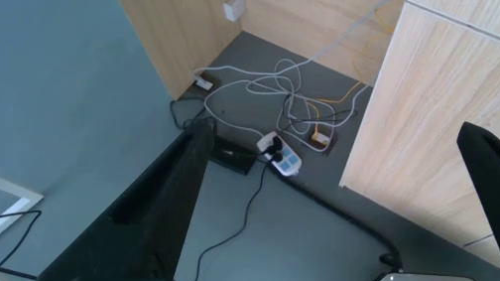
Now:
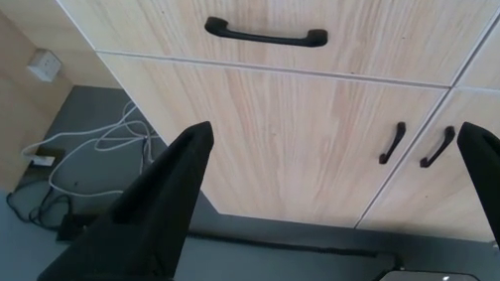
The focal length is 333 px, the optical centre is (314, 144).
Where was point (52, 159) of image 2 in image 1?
[210, 85]
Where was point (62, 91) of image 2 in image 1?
[234, 32]
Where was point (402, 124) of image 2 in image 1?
out of view
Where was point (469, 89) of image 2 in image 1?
out of view
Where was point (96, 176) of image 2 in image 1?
[241, 112]
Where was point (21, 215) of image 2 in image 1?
[177, 122]
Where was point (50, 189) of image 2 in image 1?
[203, 108]
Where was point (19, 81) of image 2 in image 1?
[215, 13]
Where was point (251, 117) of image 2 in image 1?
[484, 101]
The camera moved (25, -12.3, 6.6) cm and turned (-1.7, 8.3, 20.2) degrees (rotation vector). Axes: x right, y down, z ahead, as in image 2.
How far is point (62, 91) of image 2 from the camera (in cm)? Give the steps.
Match in image 1: (234, 32)
Lens distortion: small
Without the rotation = (234, 32) rotated by (1.7, -8.3, -20.2) degrees = (142, 60)
Shift in x = 142 − 62 = 80 px
Pixels from centre = 142 − 314 = -172 px
Depth = (focal length × move right − pixels from centre × move ahead) ÷ shift = (333 × 25 − (-172) × 6.6) ÷ 80 = (8325 − (-1135.2)) ÷ 80 = 9460.2 ÷ 80 = 118.3 cm
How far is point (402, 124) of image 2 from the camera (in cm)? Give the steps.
Match in image 1: out of view, so can't triangulate
Depth ≈ 48.2 cm
